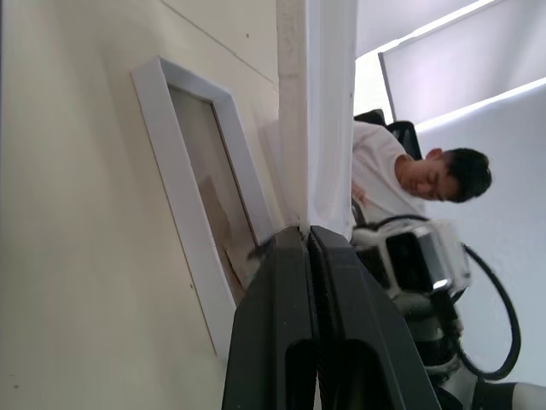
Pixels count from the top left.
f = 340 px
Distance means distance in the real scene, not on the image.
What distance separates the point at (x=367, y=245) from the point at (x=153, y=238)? 15.5cm.
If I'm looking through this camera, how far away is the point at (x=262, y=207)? 28.2cm.
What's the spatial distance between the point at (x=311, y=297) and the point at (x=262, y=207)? 21.5cm.
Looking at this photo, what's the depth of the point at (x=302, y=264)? 7.4cm.
